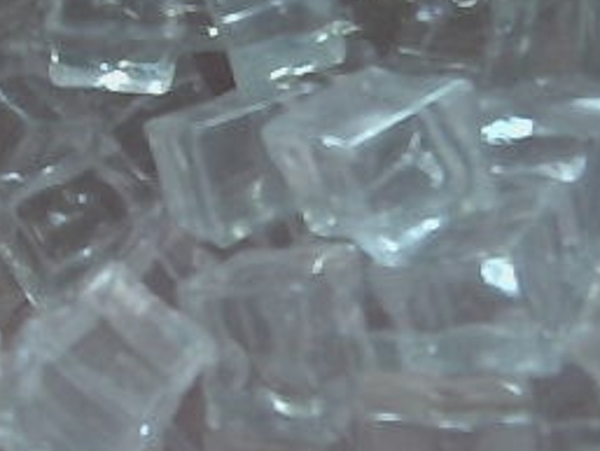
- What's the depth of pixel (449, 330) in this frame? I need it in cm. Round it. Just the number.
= 16
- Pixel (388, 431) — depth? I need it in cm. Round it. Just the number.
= 15
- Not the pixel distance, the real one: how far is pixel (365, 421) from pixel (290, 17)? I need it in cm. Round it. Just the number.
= 7
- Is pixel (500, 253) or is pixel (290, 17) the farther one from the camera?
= pixel (290, 17)
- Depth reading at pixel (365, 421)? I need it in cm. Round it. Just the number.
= 15
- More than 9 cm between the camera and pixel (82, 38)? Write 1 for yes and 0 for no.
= 1
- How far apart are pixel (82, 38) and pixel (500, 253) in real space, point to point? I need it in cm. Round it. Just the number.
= 8
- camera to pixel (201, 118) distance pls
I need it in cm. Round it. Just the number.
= 17
